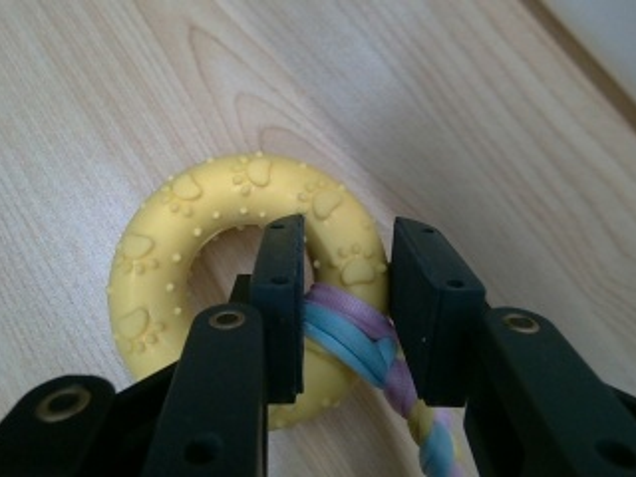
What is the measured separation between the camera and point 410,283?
3.46 inches

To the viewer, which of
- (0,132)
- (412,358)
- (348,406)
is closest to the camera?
(412,358)

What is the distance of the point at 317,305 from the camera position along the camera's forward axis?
9.5cm

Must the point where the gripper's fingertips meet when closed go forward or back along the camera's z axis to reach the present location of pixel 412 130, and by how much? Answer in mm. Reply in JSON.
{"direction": "forward", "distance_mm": 23}

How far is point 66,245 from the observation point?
0.131 m

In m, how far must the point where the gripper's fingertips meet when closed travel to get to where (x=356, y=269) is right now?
0.014

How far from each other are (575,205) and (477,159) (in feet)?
0.103

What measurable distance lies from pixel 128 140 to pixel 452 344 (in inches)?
4.55

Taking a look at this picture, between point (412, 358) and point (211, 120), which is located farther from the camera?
point (211, 120)

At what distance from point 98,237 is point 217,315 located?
3.06 inches

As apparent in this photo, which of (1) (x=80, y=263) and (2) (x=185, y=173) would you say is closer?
(2) (x=185, y=173)

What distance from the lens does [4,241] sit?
131mm

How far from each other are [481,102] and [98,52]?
0.128m

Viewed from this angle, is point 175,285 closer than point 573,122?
Yes

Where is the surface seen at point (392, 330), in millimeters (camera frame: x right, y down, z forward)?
(17, 21, 98)

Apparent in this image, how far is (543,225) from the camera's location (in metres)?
0.128

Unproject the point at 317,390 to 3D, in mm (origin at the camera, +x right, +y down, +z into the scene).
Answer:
(0, 33, 94)

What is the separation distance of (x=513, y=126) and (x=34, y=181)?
152 millimetres

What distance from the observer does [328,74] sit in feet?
0.461

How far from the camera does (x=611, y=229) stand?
0.128m

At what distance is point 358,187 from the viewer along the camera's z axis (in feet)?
0.434

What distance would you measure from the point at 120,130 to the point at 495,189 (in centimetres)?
12.0

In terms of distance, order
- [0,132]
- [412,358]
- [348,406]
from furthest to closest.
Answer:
[0,132]
[348,406]
[412,358]

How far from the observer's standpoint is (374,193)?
13.2 centimetres

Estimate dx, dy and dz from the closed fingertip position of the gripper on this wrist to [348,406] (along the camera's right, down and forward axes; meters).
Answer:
(0.001, 0.040, 0.006)

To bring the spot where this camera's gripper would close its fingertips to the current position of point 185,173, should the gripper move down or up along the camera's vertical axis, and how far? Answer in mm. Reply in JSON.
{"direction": "up", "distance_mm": 22}

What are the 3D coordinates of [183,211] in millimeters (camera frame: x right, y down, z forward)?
(-31, -6, 100)
